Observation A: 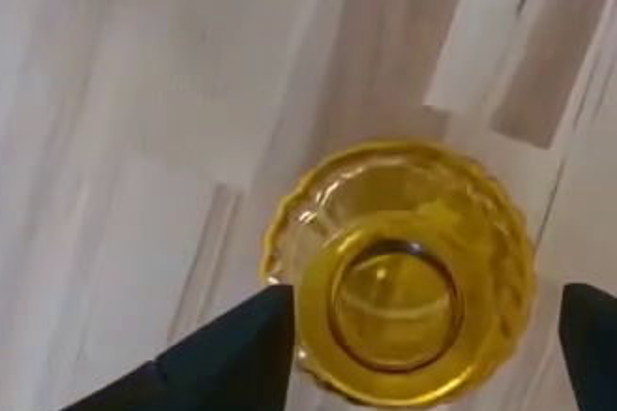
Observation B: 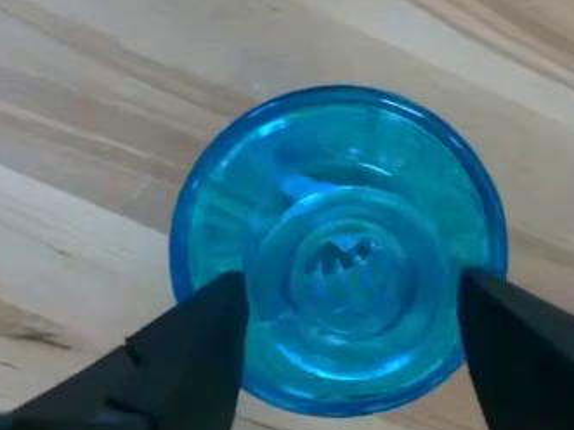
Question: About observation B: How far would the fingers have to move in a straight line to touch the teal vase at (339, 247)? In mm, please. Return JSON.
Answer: {"value_mm": 11}

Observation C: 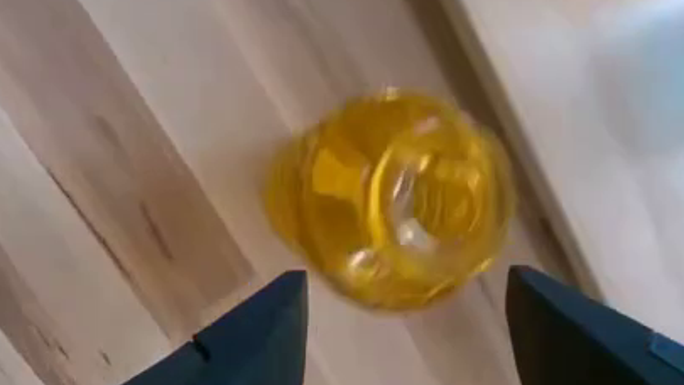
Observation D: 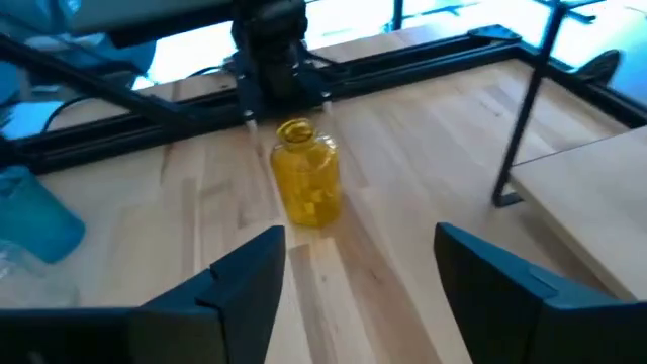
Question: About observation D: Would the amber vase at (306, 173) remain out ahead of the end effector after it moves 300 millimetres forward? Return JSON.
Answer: {"value": false}

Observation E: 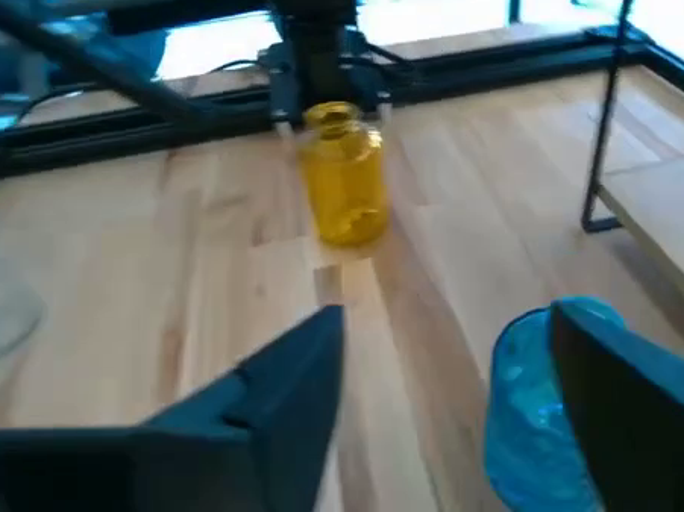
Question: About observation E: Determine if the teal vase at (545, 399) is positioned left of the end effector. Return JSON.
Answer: {"value": false}

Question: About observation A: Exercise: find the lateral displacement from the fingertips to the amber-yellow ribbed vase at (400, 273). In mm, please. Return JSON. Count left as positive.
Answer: {"left_mm": 6}

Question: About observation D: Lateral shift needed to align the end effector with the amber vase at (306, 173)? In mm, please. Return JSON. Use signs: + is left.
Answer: {"left_mm": 30}

